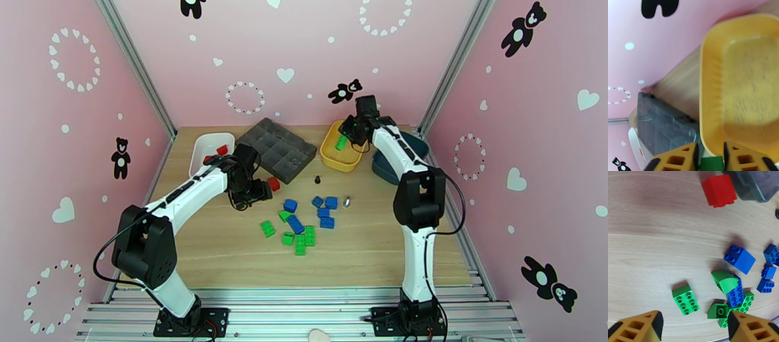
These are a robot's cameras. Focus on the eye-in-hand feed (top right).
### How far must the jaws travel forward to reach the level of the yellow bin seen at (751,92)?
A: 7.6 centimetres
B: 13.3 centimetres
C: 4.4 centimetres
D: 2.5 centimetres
B

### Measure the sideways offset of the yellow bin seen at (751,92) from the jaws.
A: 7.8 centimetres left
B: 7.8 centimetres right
B

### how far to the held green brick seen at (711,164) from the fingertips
1.8 centimetres.

